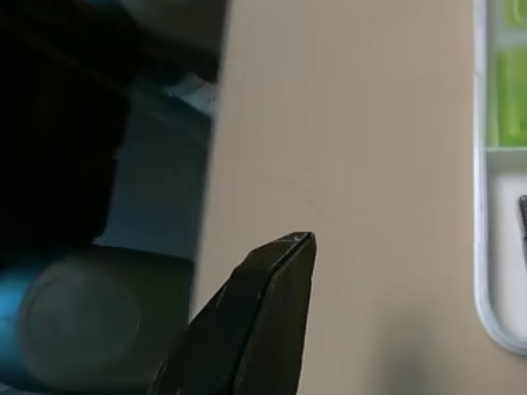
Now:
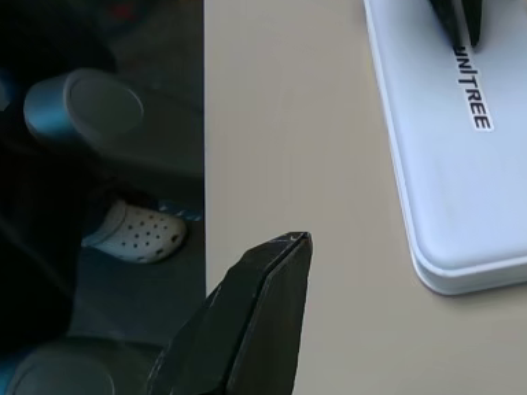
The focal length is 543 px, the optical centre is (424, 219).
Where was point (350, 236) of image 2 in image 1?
[400, 242]
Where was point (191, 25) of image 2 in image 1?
out of view
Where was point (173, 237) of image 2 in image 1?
hidden
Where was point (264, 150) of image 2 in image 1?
[303, 88]
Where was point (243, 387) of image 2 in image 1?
on the gripper
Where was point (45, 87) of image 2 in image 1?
out of view
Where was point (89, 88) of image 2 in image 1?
out of view
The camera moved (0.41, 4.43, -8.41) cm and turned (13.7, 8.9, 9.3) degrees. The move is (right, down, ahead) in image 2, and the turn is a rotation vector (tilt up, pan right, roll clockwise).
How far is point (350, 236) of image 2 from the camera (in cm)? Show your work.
Same point in image 1: (400, 242)
Lens distortion: small
With the camera's turn undone = (400, 242) rotated by (-13.7, -8.9, -9.3) degrees = (327, 388)
Shift in y = 388 - 236 = 152 px
Pixels from centre = 388 - 219 = 169 px
Depth = (focal length * move down - pixels from centre * move ahead) / shift = (543 * 4.43 - 169 * (-8.41)) / 152 = (2405.49 - (-1421.29)) / 152 = 3826.78 / 152 = 25.2 cm
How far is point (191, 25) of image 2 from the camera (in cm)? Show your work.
Same point in image 1: out of view, so can't triangulate
Depth: about 125.0 cm
